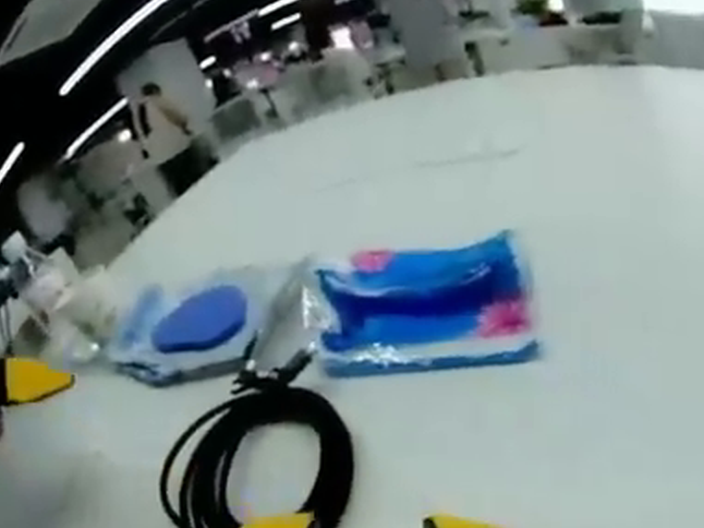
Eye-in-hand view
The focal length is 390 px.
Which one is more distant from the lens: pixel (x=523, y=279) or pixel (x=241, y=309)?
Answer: pixel (x=241, y=309)
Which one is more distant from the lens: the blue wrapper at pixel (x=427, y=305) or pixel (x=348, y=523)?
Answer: the blue wrapper at pixel (x=427, y=305)
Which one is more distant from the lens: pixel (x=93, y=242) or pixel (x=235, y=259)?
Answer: pixel (x=93, y=242)
